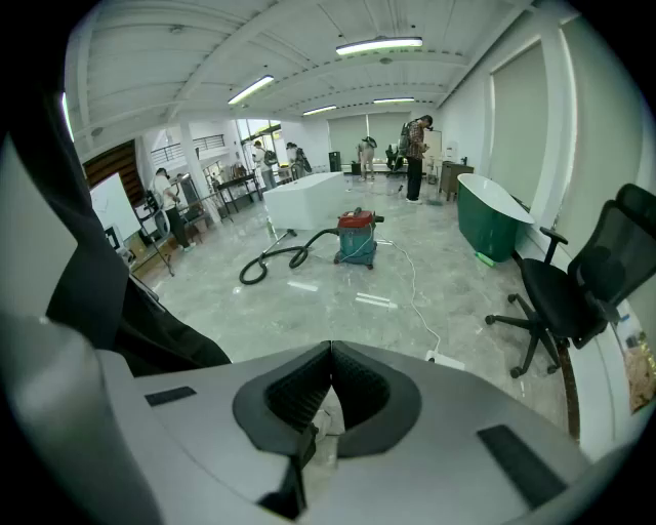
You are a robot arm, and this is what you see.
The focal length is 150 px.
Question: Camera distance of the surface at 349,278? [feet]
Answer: Approx. 4.2 feet

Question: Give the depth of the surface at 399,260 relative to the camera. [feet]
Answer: Approx. 4.5 feet

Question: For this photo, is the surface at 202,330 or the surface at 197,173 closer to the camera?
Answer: The surface at 202,330

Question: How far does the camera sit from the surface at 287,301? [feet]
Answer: Approx. 3.8 feet

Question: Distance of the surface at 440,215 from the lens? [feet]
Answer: Approx. 6.8 feet

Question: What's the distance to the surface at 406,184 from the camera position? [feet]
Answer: Approx. 13.2 feet

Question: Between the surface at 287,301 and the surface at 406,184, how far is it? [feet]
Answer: Approx. 15.5 feet

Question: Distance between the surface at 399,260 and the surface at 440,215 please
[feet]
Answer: Approx. 4.9 feet

